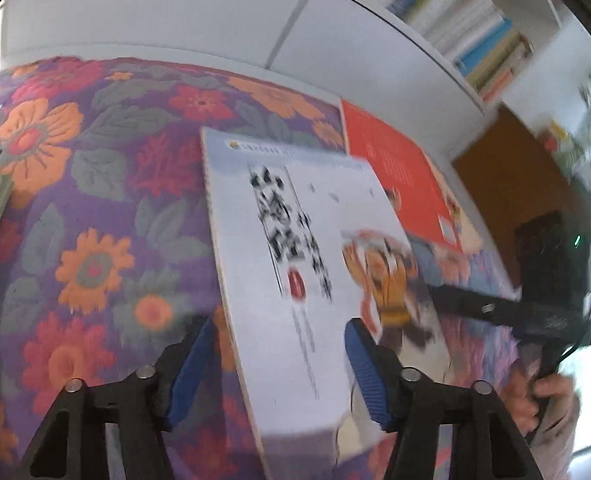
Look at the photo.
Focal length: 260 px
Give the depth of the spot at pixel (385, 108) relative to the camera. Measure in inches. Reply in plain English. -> Close to 17.7 inches.
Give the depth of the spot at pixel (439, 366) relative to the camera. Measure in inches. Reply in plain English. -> Close to 6.5 inches.
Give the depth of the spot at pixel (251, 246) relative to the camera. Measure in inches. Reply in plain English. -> Close to 5.7 inches.
